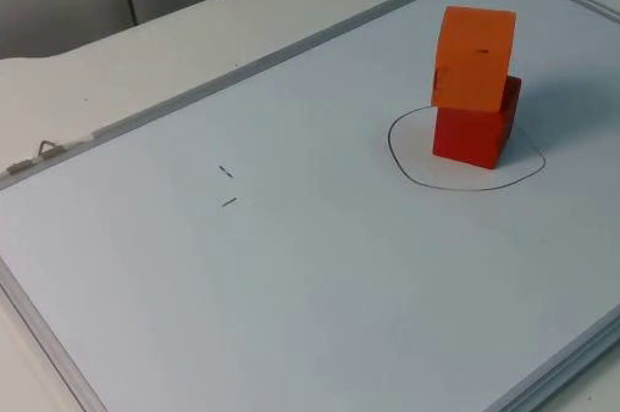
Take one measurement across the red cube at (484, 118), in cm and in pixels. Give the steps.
Actual span ~ 5.8 cm
Edge pixels: (439, 108), (511, 125)
Span in pixels = sqrt((511 - 439)**2 + (125 - 108)**2) = 74 px
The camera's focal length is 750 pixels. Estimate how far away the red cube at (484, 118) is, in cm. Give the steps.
Depth = focal length * actual span / span in pixels = 750 * 5.8 / 74 = 58.8 cm
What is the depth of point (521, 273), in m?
0.51
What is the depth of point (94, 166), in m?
0.59
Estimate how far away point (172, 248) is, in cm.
52.7
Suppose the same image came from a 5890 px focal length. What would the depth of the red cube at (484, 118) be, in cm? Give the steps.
Depth = focal length * actual span / span in pixels = 5890 * 5.8 / 74 = 461.6 cm
